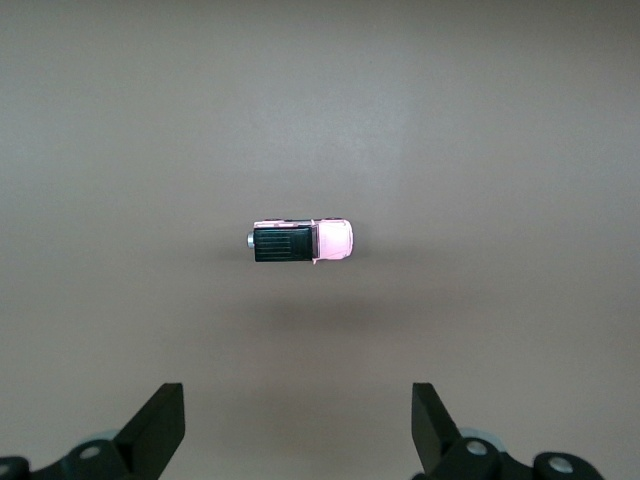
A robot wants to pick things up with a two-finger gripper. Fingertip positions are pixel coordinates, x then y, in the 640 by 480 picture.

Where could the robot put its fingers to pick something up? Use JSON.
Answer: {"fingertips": [[301, 210], [302, 264]]}

